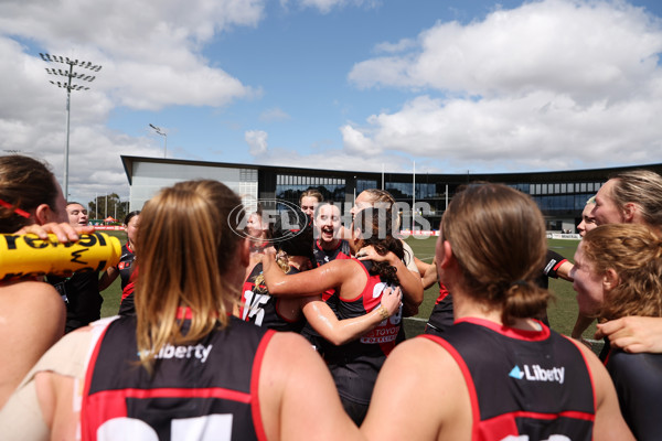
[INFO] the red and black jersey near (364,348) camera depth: 6.3ft
